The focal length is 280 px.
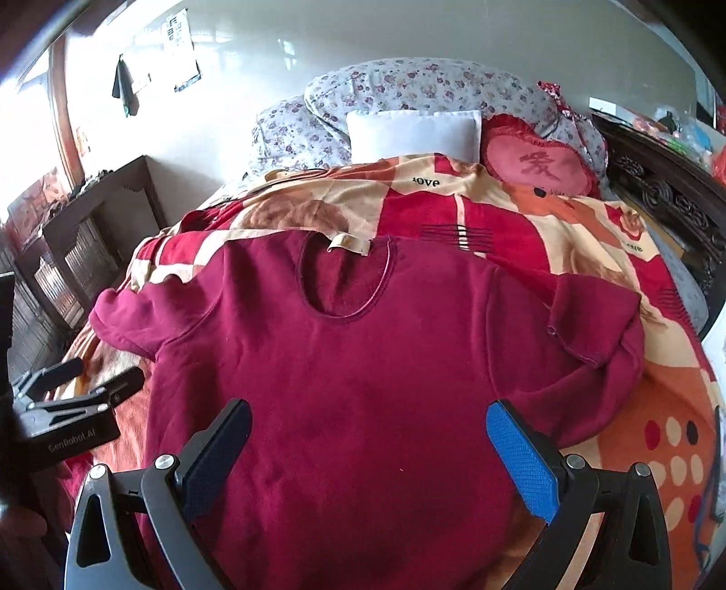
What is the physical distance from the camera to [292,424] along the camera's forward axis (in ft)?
0.70

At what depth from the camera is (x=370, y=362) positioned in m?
0.24

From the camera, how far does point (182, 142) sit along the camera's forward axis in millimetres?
1055

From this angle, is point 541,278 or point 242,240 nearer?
point 541,278

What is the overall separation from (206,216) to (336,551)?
2.102 feet

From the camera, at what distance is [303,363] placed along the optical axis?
0.25 metres

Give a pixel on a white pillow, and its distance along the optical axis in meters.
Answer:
[415, 134], 0.640 meters

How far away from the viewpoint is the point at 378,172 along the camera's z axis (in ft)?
1.59

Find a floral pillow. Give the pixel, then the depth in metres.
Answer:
(431, 86), 0.632 metres

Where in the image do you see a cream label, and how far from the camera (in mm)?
(349,242), 297 mm

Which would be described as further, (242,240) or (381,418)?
(242,240)

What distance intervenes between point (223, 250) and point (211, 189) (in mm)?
1377

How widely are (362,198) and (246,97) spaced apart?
1103 mm

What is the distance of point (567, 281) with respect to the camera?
23.3cm

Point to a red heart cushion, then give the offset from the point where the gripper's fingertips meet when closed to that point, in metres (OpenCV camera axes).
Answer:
(537, 165), offset (0.497, -0.491, 0.473)

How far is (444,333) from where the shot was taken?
9.40 inches

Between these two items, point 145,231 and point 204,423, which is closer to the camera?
point 204,423

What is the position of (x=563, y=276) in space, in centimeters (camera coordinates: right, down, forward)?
(20.9, -4.8, 23.8)

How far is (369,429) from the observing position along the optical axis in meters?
0.20

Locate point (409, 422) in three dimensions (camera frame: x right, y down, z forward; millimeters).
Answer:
(34, 76, 202)

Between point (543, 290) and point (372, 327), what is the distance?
0.19 metres
